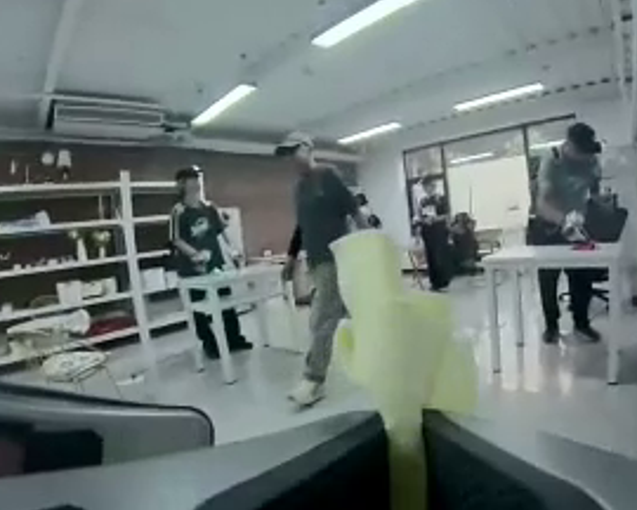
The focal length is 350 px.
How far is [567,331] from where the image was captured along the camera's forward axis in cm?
233.7

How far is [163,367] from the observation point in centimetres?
323.0

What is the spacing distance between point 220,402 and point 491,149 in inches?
165.47

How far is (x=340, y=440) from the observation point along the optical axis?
8.9 cm

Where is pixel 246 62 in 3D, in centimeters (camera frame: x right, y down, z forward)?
(-83.9, -201.7, 358.8)

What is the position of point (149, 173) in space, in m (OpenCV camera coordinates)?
(-2.235, -1.028, 4.608)

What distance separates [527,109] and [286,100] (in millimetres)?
3276

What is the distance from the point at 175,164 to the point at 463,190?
3.950 m

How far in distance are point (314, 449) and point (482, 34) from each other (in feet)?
13.485

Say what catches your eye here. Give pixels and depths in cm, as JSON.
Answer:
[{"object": "cloth", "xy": [395, 331], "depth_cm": 11.0}]

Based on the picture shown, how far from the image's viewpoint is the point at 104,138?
4252 mm

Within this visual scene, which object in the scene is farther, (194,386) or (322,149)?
(322,149)

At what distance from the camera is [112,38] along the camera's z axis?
279.4cm

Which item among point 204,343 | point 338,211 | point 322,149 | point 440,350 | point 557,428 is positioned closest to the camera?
point 440,350

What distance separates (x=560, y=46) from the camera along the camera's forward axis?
9.960ft

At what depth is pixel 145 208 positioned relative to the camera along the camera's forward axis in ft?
14.789

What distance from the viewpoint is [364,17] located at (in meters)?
2.261

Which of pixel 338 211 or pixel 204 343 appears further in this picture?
pixel 204 343
